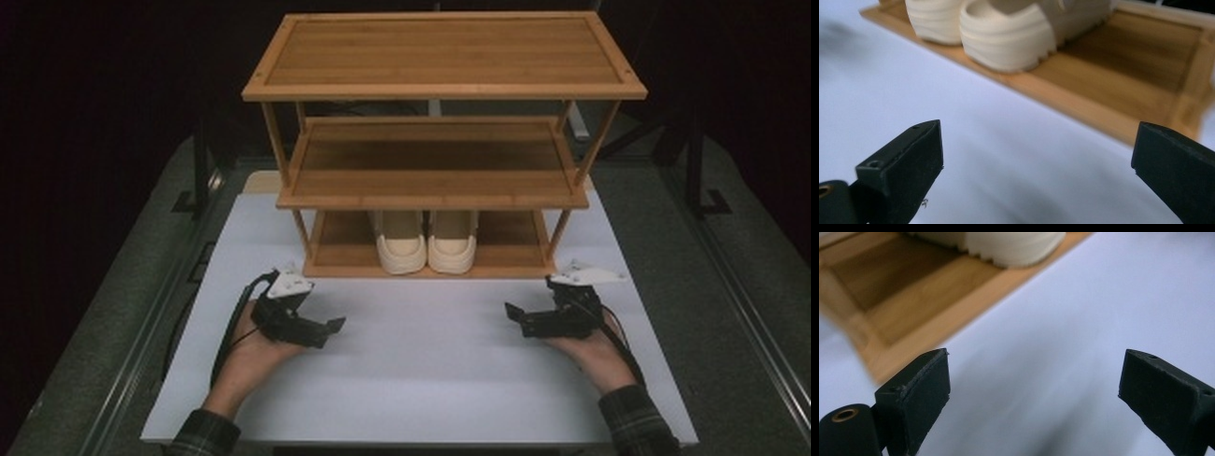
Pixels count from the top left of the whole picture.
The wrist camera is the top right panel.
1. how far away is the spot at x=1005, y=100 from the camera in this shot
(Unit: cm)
Roughly 19.6 cm.
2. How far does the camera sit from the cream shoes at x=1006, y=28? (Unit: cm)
Roughly 19.0 cm.
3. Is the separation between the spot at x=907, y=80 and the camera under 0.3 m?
Yes.
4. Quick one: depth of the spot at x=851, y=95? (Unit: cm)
Roughly 21.7 cm.
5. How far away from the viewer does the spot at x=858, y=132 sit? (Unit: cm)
Roughly 18.6 cm.
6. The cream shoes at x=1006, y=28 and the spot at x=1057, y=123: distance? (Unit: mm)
Roughly 101 mm.
